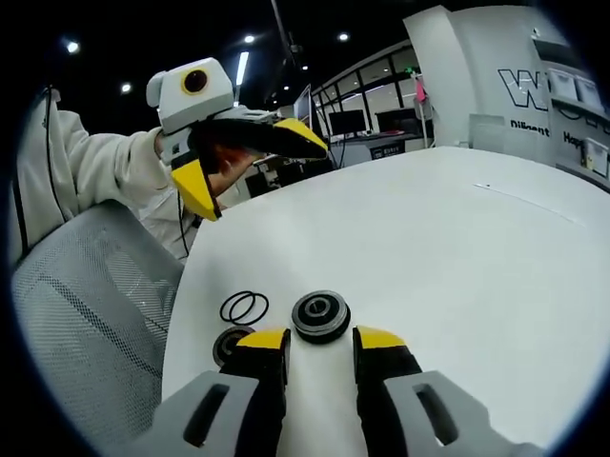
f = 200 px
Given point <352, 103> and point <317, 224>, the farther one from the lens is point <352, 103>.
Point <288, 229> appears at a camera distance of 32.4 centimetres.
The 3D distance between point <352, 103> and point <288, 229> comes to 471.0 centimetres.
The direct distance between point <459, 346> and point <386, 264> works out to 11.2 centimetres.
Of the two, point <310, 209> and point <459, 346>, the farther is point <310, 209>.
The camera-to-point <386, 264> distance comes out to 19.2 centimetres.
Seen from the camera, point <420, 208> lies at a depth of 28.2 centimetres.
